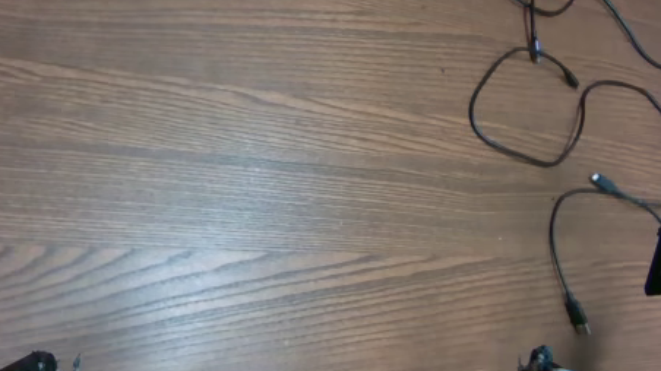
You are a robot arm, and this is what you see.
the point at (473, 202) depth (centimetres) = 55
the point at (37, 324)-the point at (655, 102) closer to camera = point at (37, 324)
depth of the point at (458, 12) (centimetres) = 62
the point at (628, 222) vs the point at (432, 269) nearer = point at (432, 269)
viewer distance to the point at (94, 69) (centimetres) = 42
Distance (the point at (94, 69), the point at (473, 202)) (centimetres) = 41
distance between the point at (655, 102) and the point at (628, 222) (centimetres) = 21
